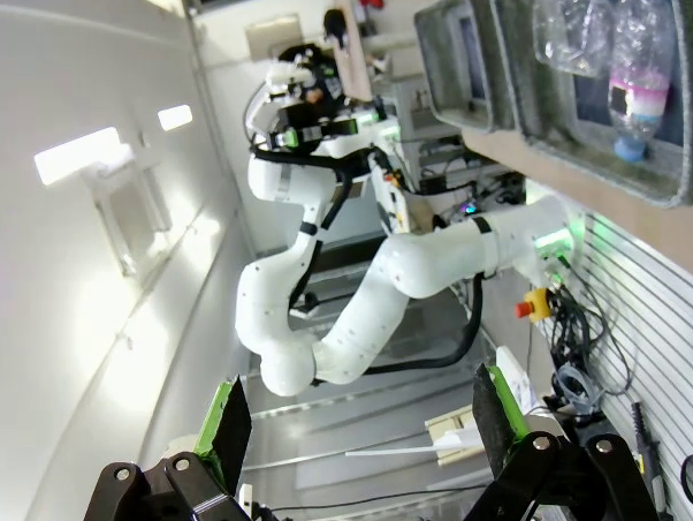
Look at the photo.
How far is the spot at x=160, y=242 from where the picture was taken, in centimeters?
299.7 cm from the camera.
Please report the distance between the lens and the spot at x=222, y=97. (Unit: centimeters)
Maybe 502.8 cm.
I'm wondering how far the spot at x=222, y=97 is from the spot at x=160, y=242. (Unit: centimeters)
Roughly 284.1 cm in a straight line.
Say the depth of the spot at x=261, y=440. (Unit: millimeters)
About 3565 mm.
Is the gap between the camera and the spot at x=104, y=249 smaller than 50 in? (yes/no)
No.
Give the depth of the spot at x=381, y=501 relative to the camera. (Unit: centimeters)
Its depth is about 285.4 cm.
